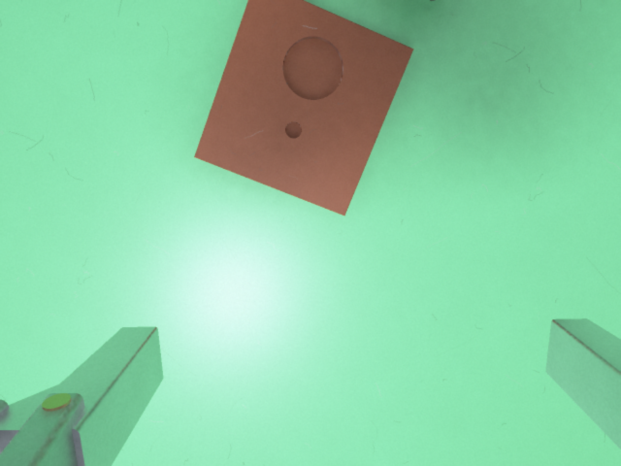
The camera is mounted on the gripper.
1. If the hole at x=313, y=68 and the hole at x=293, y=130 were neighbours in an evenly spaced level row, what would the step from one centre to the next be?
Roughly 3.1 cm
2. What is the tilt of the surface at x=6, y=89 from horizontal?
Roughly 0 degrees
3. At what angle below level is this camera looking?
Roughly 79 degrees
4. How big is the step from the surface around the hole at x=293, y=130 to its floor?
Roughly 0.4 cm
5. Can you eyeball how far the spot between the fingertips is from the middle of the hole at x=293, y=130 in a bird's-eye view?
Roughly 6.3 cm
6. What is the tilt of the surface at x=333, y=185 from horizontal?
Roughly 0 degrees
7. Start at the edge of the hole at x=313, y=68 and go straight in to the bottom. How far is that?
Roughly 0.5 cm
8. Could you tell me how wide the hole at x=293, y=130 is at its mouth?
Roughly 0.8 cm
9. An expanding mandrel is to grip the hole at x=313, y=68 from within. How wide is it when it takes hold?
Roughly 3.0 cm
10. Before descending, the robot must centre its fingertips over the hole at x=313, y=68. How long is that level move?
Roughly 9.1 cm
